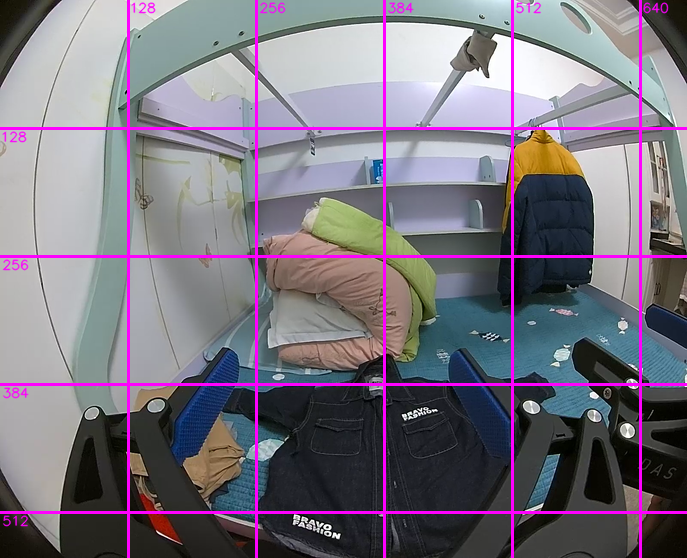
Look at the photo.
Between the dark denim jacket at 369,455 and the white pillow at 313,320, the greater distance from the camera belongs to the white pillow.
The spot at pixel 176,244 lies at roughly 78.7 cm from the camera.
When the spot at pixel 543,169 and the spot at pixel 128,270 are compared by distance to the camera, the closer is the spot at pixel 128,270.
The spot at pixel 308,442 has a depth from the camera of 54.8 cm.
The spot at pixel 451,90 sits 67.9 cm from the camera.
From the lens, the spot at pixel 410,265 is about 96.6 cm away.
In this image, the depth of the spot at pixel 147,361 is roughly 59.8 cm.
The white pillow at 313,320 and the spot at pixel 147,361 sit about 57.5 cm from each other.
